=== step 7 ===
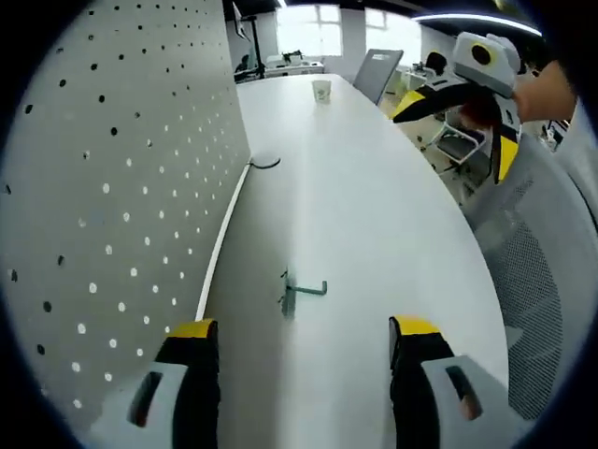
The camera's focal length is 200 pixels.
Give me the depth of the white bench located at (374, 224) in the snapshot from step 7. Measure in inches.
9 in.
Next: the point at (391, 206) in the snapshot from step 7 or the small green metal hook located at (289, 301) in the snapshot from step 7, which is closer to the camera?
The small green metal hook located at (289, 301) in the snapshot from step 7.
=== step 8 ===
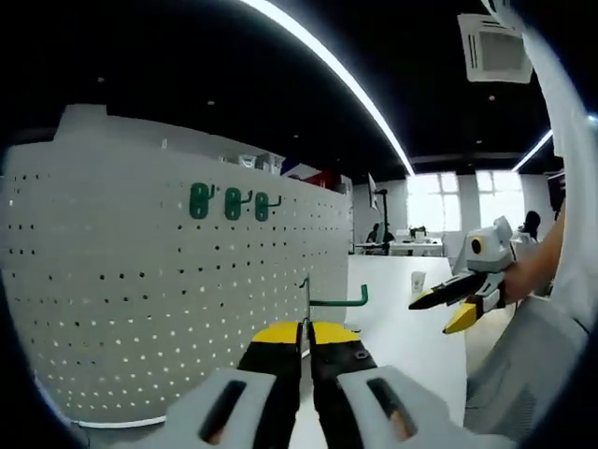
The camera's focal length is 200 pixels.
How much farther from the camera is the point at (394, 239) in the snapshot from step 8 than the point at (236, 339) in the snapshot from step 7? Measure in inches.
150 in.
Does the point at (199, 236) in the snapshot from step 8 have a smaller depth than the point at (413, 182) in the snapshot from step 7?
Yep.
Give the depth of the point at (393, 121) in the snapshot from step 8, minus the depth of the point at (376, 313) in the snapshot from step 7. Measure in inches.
108 in.
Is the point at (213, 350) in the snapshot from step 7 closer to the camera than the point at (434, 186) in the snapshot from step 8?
Yep.
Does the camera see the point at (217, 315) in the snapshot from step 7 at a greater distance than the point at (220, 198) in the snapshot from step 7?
Nope.
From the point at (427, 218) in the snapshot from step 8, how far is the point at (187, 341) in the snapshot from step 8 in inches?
229 in.
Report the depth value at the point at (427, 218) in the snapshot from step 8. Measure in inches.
186 in.
